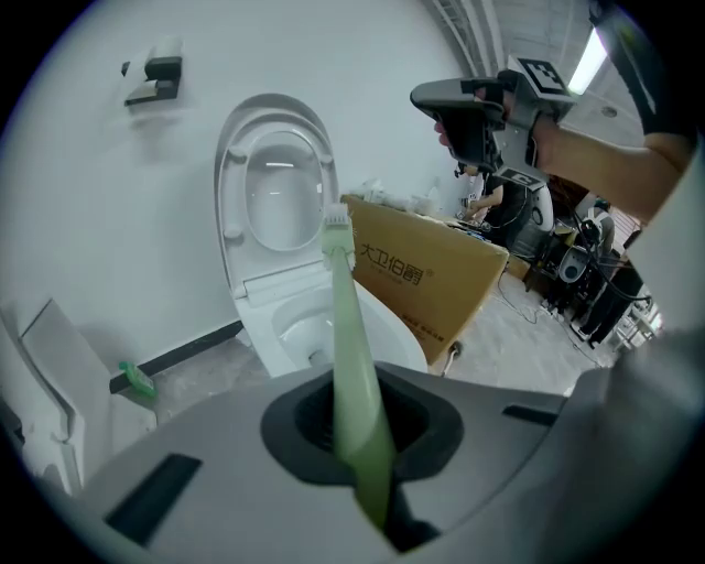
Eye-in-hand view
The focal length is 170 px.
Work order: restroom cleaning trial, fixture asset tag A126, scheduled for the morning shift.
Report the depth value at the surface at (370, 270). -> 82.9 cm.
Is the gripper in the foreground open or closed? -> It is closed around a pale green handle.
Looking at this photo, what's the depth of the surface at (433, 272)? -> 62.2 cm.
does the toilet @ (289, 332) sit further than 100 cm away from the lens -> No.
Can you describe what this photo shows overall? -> A white toilet stands against a white wall, with a large brown cardboard box beside it and a green bottle on the floor to the left. In the foreground a gripper holds a pale green brush, and at the upper right a person's arm holds another handheld device. Equipment and people can be seen in the background on the right.
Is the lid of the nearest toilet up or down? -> The lid is up.
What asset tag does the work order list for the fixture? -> The asset tag listed is A126.
